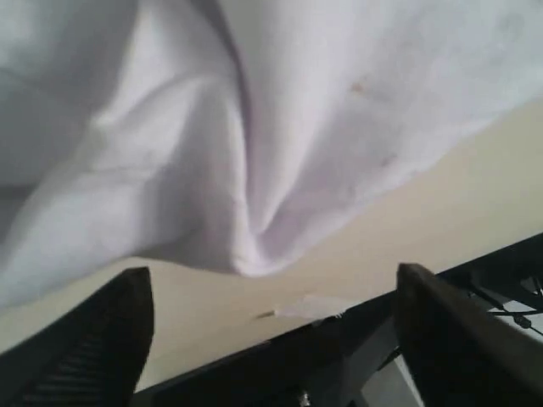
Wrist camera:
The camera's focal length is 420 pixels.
Q: How long would a straight line from the surface at (209, 18) to the surface at (291, 298) be, in centimeters? Just the number.
A: 15.7
Q: Estimate how far from the lens the surface at (291, 298) is. [centimeters] Just the number.
A: 22.9
Q: Tell me how far into the scene the surface at (437, 35) sits, measured from the camera. [centimeters] Just the number.
A: 14.7
Q: The surface at (529, 40) or the surface at (209, 18), farther from camera?
A: surface at (529, 40)
